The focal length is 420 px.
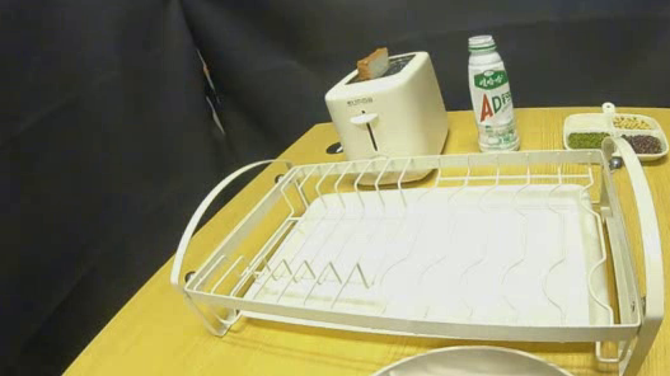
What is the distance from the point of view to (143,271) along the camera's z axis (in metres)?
0.940

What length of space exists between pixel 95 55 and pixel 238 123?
45.5 centimetres

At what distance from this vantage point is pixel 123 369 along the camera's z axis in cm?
36.7

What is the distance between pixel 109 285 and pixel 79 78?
0.551 metres

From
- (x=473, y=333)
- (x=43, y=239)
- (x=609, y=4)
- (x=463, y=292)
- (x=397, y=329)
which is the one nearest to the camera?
(x=473, y=333)

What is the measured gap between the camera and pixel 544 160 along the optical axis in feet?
1.296

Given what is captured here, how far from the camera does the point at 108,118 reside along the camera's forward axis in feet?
2.812

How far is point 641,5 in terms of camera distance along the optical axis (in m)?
0.584

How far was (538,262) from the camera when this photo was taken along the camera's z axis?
13.00 inches

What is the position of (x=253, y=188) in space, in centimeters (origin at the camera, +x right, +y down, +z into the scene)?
(-14.3, -0.1, 72.1)

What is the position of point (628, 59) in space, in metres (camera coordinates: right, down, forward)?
(0.570, -0.328, 0.652)

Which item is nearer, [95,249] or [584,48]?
[584,48]

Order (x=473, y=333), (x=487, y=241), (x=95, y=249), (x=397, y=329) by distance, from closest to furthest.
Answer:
(x=473, y=333) < (x=397, y=329) < (x=487, y=241) < (x=95, y=249)

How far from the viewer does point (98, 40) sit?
803 millimetres

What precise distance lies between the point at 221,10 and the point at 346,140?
0.664 m

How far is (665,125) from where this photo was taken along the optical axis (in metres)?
0.504

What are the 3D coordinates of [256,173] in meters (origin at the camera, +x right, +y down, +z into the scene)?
(-0.217, -0.049, 1.131)

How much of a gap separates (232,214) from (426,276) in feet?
1.216

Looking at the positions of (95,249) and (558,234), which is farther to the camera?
(95,249)

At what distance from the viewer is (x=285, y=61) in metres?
0.961

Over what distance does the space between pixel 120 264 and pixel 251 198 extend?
47.1cm

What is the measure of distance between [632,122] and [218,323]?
643 millimetres

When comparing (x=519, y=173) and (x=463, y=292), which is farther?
(x=519, y=173)
